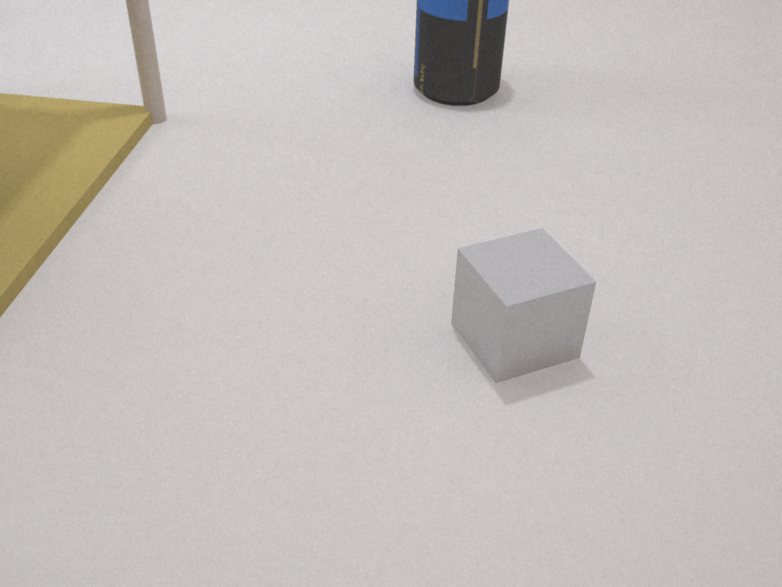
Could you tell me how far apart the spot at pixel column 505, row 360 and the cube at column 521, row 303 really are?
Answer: 3.3 centimeters
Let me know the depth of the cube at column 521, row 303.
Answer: 38.4 centimeters
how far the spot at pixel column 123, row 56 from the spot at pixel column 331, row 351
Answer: 39.9 centimeters
